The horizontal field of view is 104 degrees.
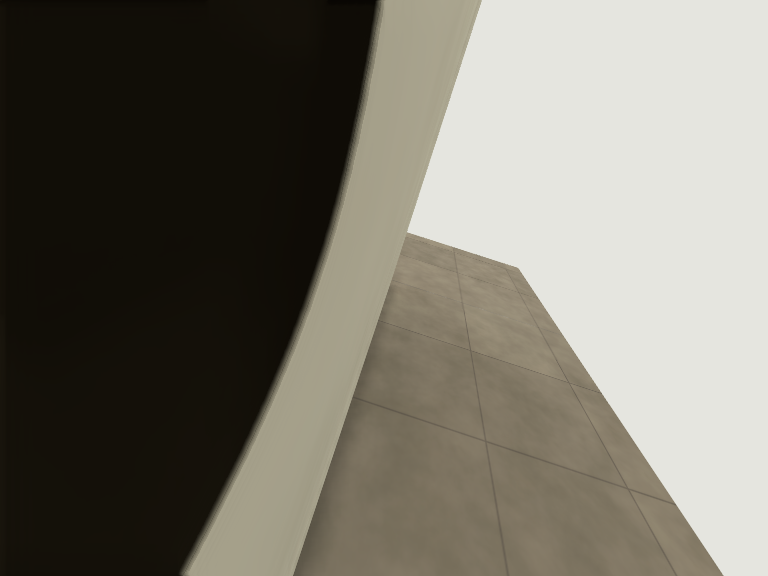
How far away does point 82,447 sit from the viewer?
0.105 meters

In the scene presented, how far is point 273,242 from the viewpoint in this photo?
204 mm

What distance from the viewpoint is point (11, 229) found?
0.221ft

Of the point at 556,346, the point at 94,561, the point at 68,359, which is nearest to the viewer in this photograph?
the point at 68,359

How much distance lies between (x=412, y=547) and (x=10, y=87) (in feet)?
2.155

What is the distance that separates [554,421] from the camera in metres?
0.857

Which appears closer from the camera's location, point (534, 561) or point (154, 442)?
point (154, 442)

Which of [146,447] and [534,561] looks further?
[534,561]

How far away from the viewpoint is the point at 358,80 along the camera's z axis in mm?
270

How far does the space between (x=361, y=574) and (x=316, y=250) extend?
1.617 ft

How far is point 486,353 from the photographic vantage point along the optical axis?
1.064 metres

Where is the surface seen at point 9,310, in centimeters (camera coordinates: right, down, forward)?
(-8.9, 0.5, 7.2)

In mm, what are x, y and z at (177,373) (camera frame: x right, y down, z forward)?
(-100, 41, 145)

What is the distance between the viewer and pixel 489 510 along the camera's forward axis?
0.588 metres

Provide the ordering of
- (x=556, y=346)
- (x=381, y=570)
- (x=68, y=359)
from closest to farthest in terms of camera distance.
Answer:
(x=68, y=359) → (x=381, y=570) → (x=556, y=346)

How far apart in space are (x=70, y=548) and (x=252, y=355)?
0.419 ft

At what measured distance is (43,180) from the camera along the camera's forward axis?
0.070m

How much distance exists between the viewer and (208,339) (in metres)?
0.162

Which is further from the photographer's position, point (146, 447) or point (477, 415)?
point (477, 415)

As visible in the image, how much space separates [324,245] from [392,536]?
0.503 m

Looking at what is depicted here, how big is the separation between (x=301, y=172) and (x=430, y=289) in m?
1.224

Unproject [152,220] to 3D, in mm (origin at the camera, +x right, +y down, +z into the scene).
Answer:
(-79, -23, 103)

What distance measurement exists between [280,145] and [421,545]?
0.627 m
